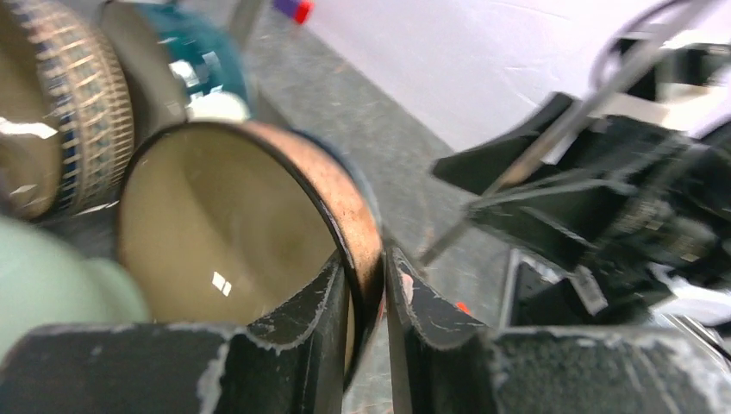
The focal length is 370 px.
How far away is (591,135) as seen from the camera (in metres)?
0.251

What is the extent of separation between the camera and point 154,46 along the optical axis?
0.641 feet

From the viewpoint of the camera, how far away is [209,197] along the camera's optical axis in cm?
18.9

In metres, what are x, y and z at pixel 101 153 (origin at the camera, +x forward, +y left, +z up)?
(0.172, 0.126, 0.026)

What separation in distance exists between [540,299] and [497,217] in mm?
257

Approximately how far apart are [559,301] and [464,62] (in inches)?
15.85

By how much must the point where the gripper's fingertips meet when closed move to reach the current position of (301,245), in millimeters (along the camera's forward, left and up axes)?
(46, 35, -1)

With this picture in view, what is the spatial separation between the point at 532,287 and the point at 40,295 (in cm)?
49.1

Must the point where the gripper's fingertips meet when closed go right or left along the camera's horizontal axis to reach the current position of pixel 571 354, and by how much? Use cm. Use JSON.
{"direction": "right", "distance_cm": 2.0}

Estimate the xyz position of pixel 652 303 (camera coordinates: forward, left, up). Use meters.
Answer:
(0.344, -0.262, -0.089)

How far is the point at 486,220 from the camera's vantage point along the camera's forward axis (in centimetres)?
22.1

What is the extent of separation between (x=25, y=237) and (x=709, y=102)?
13.26 inches

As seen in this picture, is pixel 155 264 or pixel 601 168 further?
pixel 601 168

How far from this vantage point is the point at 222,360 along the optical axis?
3.3cm

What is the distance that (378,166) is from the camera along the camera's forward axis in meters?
0.491

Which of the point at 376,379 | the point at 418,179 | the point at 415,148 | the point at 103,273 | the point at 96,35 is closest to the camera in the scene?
the point at 103,273

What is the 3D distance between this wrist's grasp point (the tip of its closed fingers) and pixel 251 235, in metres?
0.081

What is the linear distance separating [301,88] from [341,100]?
66 millimetres

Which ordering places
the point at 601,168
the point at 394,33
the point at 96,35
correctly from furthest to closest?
the point at 394,33 > the point at 601,168 > the point at 96,35

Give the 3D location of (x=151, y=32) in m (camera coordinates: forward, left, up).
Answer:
(0.195, 0.116, 0.093)

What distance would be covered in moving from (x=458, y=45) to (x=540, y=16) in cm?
12.5

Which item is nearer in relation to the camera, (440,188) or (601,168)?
(601,168)

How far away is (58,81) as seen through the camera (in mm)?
153

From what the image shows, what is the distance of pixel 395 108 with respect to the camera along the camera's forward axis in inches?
24.93

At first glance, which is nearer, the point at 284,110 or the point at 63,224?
the point at 63,224

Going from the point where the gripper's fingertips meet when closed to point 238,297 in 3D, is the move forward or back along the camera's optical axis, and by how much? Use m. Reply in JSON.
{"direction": "forward", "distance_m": 0.055}

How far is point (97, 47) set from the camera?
173 millimetres
